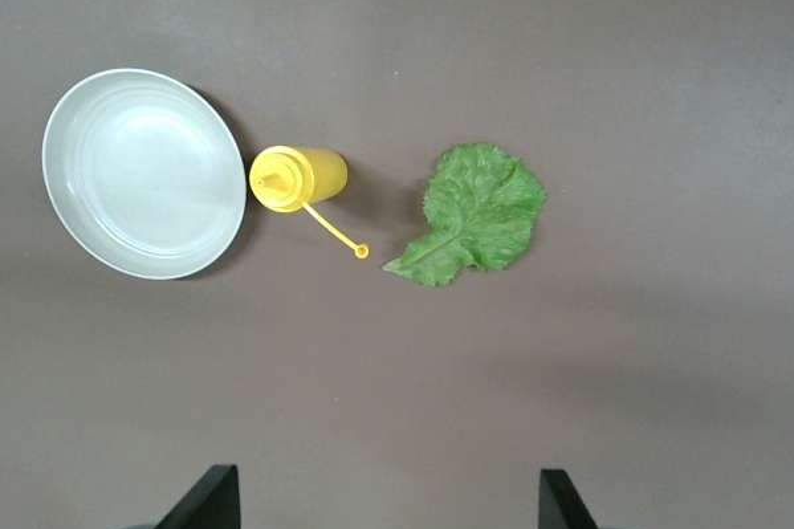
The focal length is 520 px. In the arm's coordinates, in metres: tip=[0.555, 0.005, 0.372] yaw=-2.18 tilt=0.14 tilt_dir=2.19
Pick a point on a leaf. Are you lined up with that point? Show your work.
Leaf: pixel (484, 199)
Where the gripper would land: (430, 263)
Error right in the image ≈ 0.053 m
Error up in the image ≈ 0.062 m
Image right, in the arm's axes = (cos(yaw), sin(yaw)) = (cos(-2.18), sin(-2.18)) = (-0.572, -0.820)
Image up, in the arm's axes = (-sin(yaw), cos(yaw)) = (0.820, -0.572)
Move = error right × image right + error up × image up = 0.053 × (-0.572, -0.820) + 0.062 × (0.820, -0.572) = (0.021, -0.079) m
Target = tip + move = (0.555, 0.005) + (0.021, -0.079) = (0.576, -0.074) m
Distance to move = √(0.021² + (-0.079)²) = 0.082 m
Lined up (within 0.02 m)? 0.082 ≥ 0.02, so no
